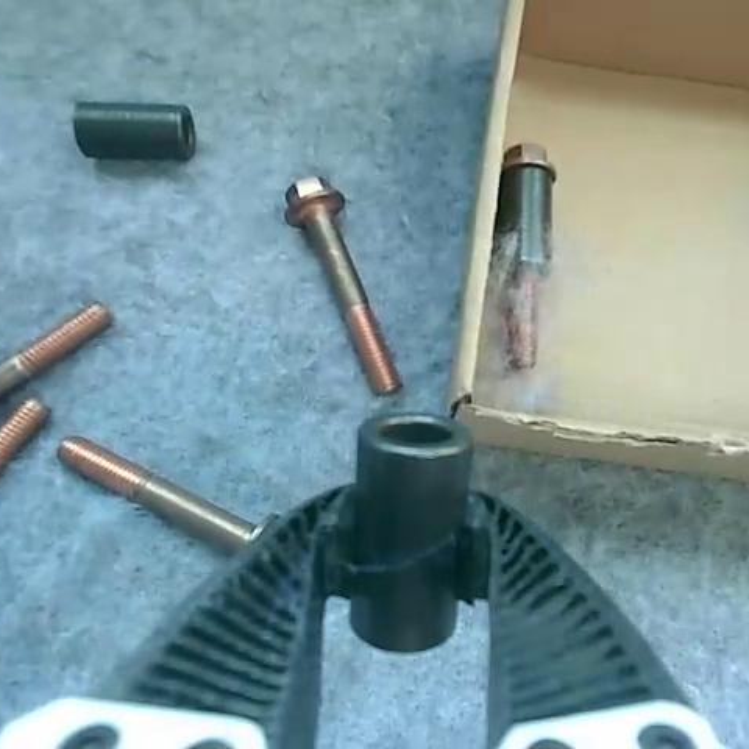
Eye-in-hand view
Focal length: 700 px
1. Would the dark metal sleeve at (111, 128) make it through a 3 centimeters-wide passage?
Yes
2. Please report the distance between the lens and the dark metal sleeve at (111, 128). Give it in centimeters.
23.0 centimeters
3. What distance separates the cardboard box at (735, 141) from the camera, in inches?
10.3 inches
